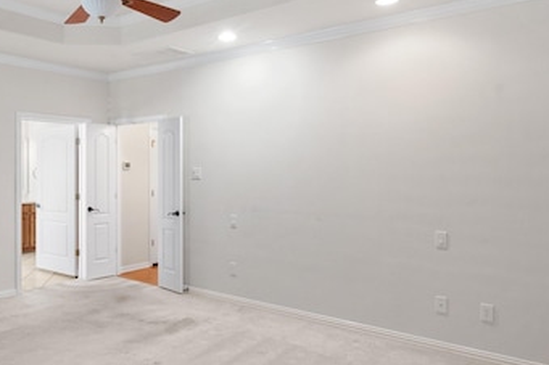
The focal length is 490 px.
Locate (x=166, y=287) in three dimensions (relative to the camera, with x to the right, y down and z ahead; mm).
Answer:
(-1297, 1249, 5757)

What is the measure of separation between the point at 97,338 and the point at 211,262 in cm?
178

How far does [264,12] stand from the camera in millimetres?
4130

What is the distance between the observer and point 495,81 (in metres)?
4.04

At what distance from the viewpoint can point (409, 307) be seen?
4377 mm

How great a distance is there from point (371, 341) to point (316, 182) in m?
1.47

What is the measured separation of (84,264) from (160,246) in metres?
1.08

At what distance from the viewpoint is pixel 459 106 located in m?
4.18

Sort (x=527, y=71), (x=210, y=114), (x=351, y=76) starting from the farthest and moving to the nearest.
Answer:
(x=210, y=114) > (x=351, y=76) > (x=527, y=71)

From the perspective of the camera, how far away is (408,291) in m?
4.38

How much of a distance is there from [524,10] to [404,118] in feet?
3.55

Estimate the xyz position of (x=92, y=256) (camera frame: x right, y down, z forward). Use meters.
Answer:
(-2.35, 0.96, 6.07)

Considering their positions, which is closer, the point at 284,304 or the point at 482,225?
the point at 482,225

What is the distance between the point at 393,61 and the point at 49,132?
14.7 feet

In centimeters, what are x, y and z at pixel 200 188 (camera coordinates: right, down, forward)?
(-87, 7, 561)

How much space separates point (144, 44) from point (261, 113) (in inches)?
55.4

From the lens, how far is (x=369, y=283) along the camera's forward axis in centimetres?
456

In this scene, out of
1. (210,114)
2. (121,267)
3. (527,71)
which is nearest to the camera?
(527,71)

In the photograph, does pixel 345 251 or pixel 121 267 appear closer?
pixel 345 251

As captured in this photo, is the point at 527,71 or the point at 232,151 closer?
the point at 527,71

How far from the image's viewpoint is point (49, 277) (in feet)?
20.3

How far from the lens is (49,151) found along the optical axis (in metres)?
6.36

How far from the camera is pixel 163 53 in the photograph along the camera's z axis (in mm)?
5388
